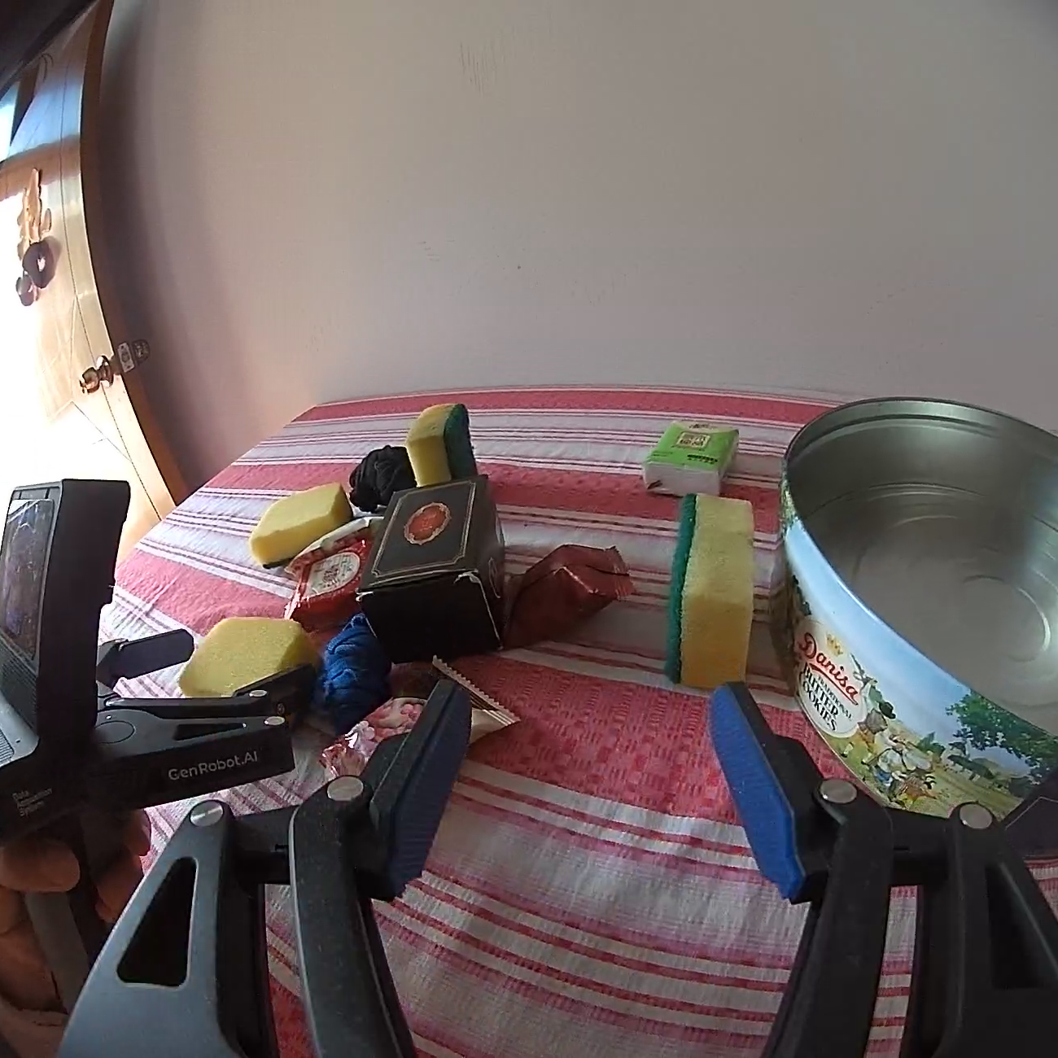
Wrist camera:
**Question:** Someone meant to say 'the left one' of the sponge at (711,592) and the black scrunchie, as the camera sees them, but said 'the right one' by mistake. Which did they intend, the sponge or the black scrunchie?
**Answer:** the black scrunchie

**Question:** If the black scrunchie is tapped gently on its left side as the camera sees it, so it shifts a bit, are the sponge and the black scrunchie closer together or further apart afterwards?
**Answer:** closer together

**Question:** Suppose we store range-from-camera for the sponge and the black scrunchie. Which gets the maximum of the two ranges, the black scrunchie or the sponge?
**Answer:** the black scrunchie

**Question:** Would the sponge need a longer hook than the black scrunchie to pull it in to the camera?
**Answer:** no

